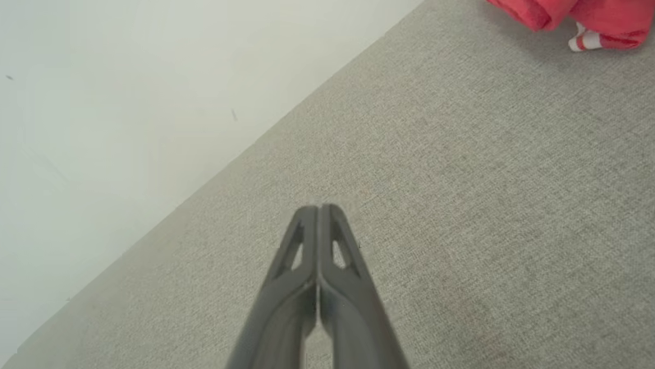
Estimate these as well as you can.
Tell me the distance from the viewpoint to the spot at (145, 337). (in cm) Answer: Around 31.0 centimeters.
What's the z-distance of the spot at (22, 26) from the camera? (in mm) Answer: I'd say 525 millimeters.
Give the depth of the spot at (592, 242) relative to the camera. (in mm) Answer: Roughly 156 millimeters from the viewpoint.
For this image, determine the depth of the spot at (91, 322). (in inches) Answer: Depth: 16.0 inches.
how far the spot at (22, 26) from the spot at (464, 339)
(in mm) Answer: Roughly 638 millimeters in a straight line.
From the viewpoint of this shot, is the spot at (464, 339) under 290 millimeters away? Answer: yes
